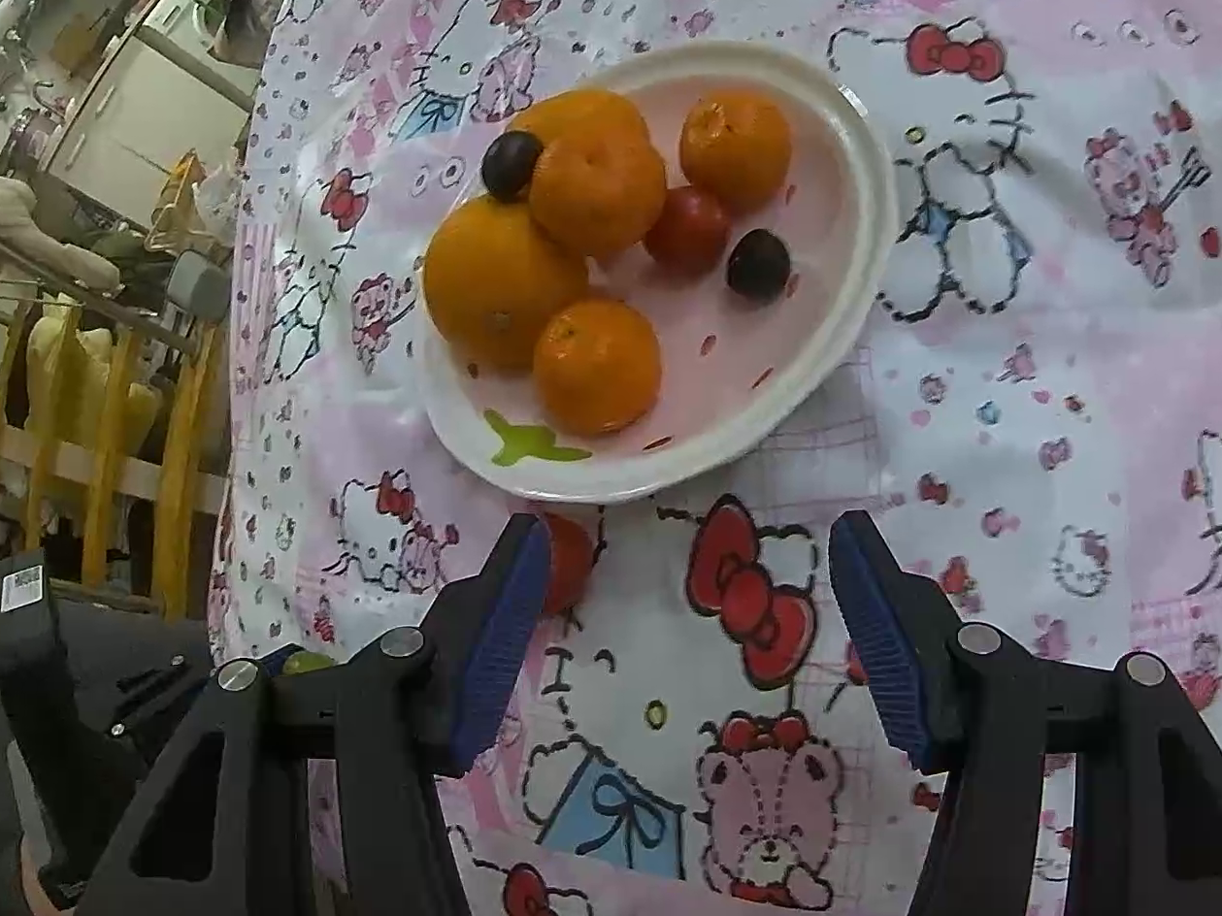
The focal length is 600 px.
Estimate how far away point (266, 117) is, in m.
0.37
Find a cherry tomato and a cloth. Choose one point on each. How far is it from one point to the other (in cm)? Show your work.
Cherry tomato: pixel (689, 234), depth ≈ 20.2 cm
Cloth: pixel (1163, 382), depth ≈ 13.6 cm
Gap in the image plane ≈ 14.9 cm
Depth gap = 20.2 - 13.6 = 6.6 cm
Straight-line distance = √(gap in the image plane² + depth gap²) = √(14.9² + 6.6²) = 16.3 cm
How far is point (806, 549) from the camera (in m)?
0.16
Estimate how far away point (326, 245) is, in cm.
29.1
